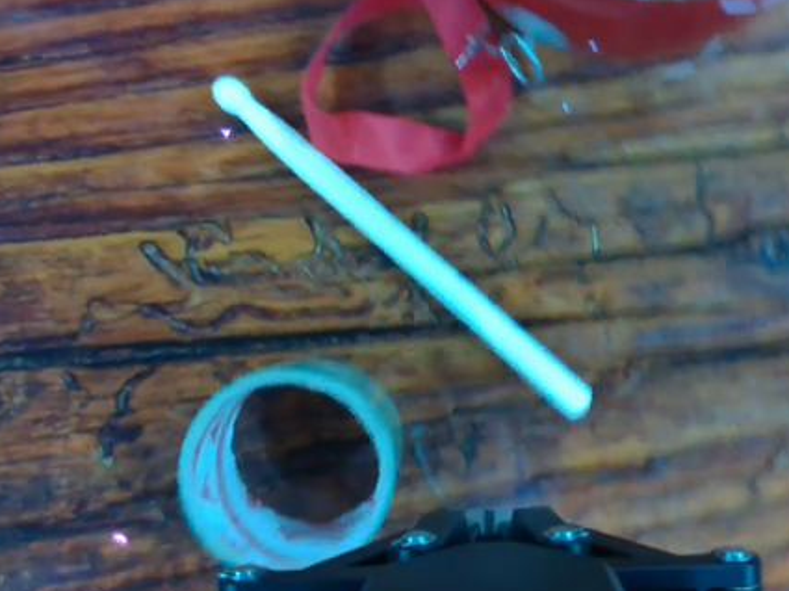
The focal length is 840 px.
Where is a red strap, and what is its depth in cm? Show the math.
Location: (370, 140)
Edges: (309, 68), (507, 68)
Size in pixels = 507 - 309 = 198 px
True size ≈ 9.0 cm
Depth = focal length × true size / size in pixels = 840 × 9.0 / 198 = 38.2 cm
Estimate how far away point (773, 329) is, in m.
0.416
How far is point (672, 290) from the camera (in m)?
0.413
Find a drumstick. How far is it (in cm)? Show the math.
Location: (559, 387)
Edges: (214, 82), (586, 410)
Size in pixels = √((586 - 214)² + (410 - 82)²) = 496 px
True size ≈ 23.3 cm
Depth = focal length × true size / size in pixels = 840 × 23.3 / 496 = 39.5 cm
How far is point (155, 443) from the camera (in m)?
0.402
